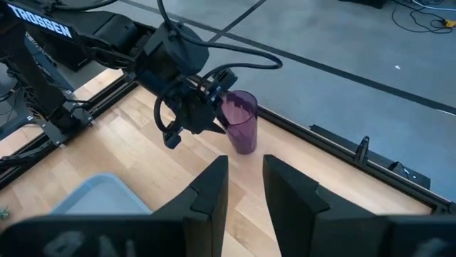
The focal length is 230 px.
Query: Camera distance of the purple cup at (239,106)? Use centimeters. Leave out the unit.
Result: 51.1
